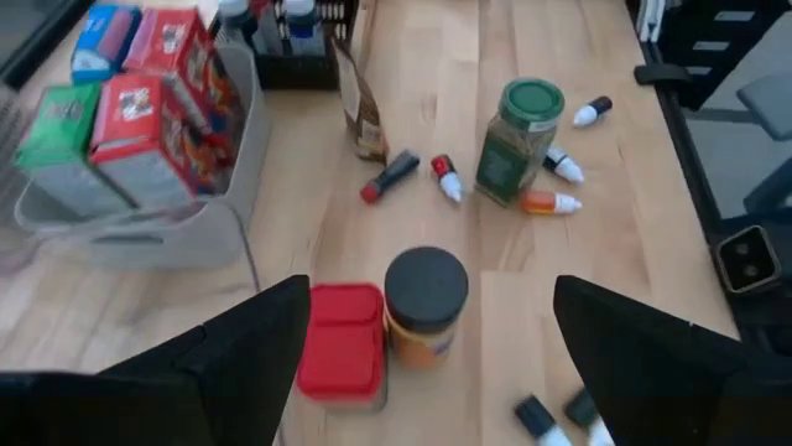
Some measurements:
Operator: If the two objects switched spots, which would shift left in the camera's view, the seasoning jar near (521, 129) or the green packet near (51, 159)?
Robot: the seasoning jar
Operator: Moving the seasoning jar away from the photo's centre by pushing: which side is the pusher on, left or right?
Robot: left
Operator: From the camera's view, which way would the brown packet near (361, 112) have to be slid to move it away from the gripper, right or left?
Robot: left
Operator: Which side of the green packet near (51, 159) would you tap to send it toward the middle of the picture, right or left?
Robot: left
